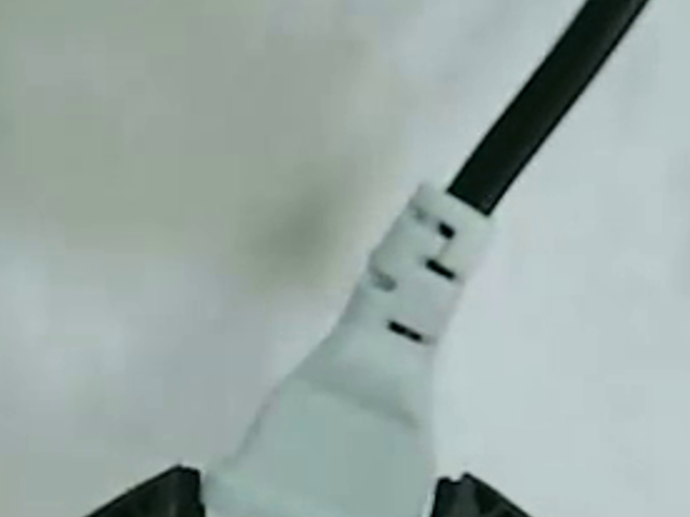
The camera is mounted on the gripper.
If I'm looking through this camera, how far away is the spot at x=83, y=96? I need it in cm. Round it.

14

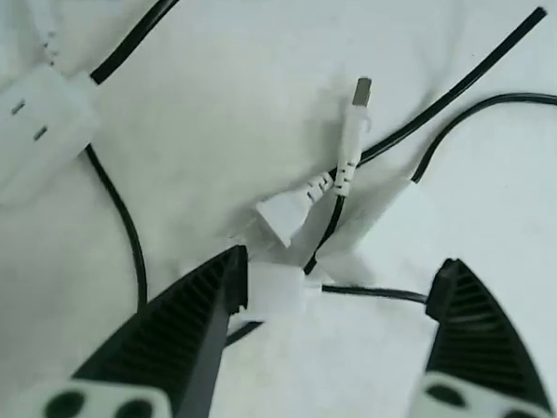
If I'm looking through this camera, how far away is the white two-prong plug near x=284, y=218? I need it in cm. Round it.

18

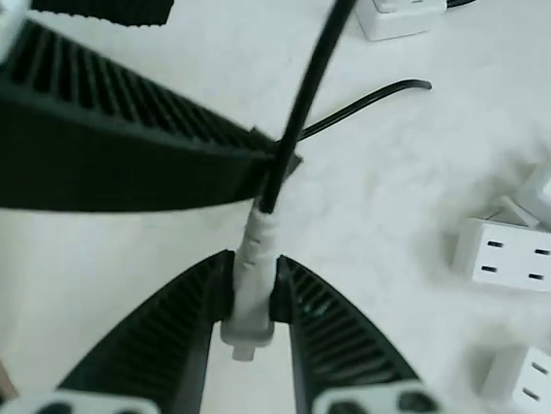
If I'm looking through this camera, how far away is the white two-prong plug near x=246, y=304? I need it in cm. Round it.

13

